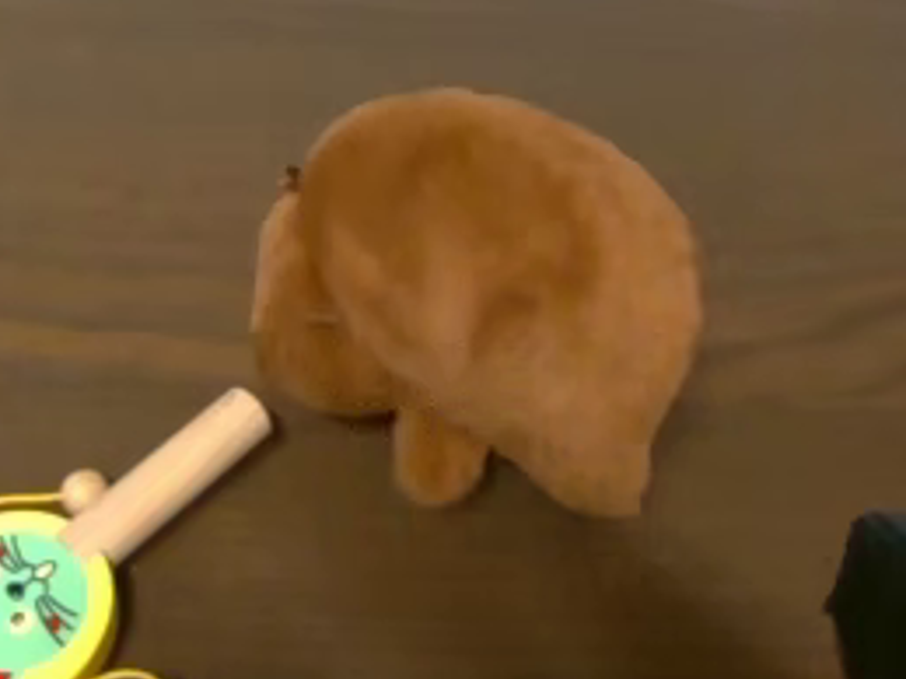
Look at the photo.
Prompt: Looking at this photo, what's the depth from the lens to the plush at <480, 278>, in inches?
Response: 10 inches from the camera.

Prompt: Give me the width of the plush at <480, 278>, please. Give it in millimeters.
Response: Roughly 106 millimeters.

